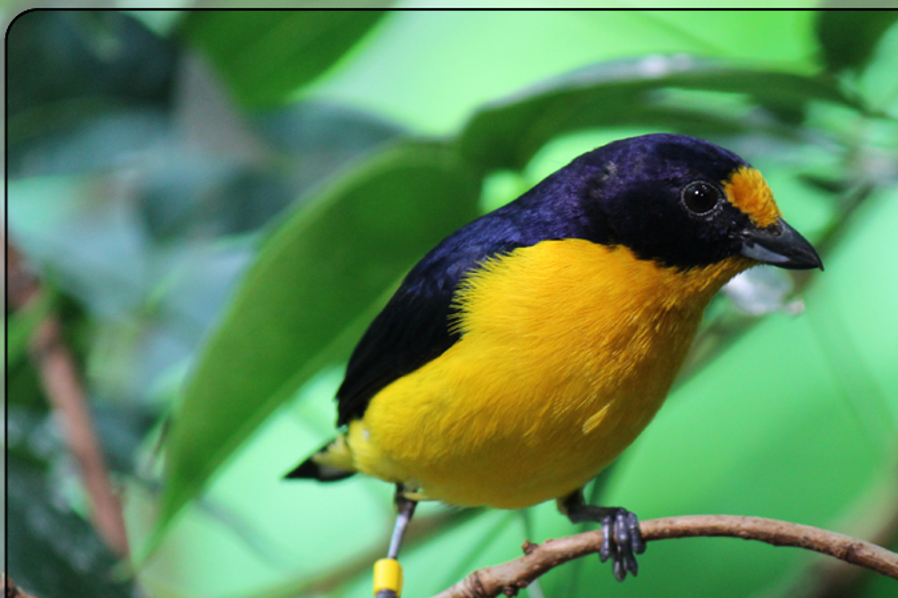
nearer item, the bird @ (545, 341) vs the thin twig @ (313, 582): the bird
the spot at (550, 460) compared to the spot at (65, 133), nearer: the spot at (550, 460)
the curved branch @ (590, 542) camera distance: 20.4 cm
the green leaf @ (636, 103) distance to camera: 22.6 cm
nearest to cam (the spot at (820, 364)|the spot at (594, 418)): the spot at (594, 418)
3D distance between the curved branch @ (590, 542) and the green leaf @ (636, 103): 8.4 cm
